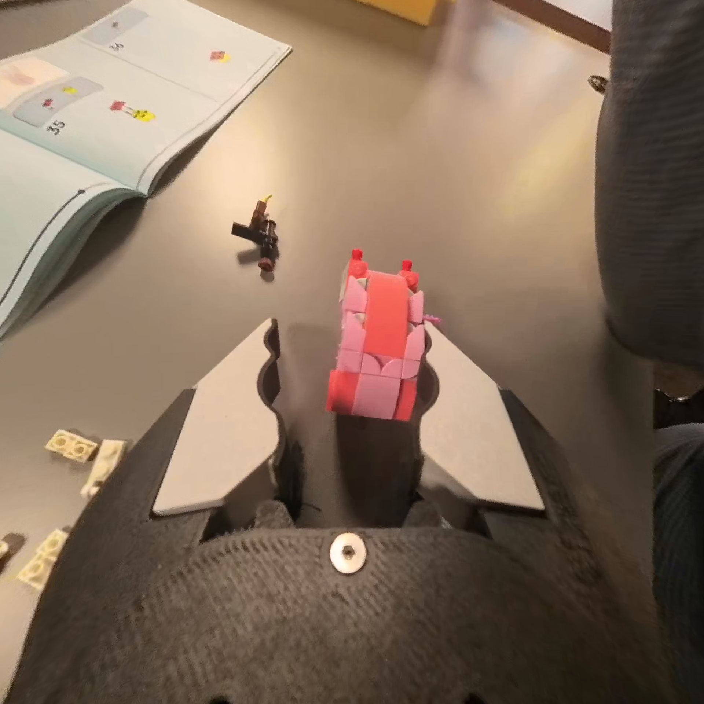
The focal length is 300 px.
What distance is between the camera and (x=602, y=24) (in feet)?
1.157

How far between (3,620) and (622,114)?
0.292 meters

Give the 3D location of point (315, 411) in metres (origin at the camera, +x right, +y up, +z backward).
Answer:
(-0.018, -0.030, -0.148)

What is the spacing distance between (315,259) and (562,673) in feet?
0.590

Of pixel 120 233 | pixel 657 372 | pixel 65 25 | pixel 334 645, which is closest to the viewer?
pixel 334 645

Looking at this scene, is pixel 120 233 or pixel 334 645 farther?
pixel 120 233

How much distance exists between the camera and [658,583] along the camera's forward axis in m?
0.151

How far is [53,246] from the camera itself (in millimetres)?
140

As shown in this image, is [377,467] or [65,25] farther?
[65,25]

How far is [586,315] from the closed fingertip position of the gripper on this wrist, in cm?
16.6

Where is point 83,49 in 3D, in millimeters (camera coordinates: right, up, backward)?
(-189, 213, -208)

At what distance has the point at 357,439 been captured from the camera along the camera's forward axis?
14.7cm

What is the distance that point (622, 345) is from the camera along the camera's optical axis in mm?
196

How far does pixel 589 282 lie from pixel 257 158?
0.816 ft

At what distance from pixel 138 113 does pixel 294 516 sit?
0.862 feet

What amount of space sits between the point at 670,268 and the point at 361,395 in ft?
0.484

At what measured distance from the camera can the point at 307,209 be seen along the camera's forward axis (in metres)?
0.193

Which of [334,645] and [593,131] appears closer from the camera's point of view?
[334,645]

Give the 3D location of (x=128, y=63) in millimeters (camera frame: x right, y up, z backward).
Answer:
(-160, 206, -211)

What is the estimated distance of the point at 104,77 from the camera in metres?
0.201

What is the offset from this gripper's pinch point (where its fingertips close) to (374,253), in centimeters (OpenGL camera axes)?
(1.4, 4.8, -3.7)

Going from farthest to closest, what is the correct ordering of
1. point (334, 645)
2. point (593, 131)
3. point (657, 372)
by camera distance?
point (657, 372) > point (593, 131) > point (334, 645)

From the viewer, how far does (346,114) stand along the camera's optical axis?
0.764 ft

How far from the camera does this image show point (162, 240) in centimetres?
16.8

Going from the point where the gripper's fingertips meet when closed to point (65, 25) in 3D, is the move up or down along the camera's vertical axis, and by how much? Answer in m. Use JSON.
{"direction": "up", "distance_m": 0.223}

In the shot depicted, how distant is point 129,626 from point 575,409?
0.209 m

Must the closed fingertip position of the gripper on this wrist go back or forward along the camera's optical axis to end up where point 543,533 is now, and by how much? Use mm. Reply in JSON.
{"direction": "back", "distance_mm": 95}
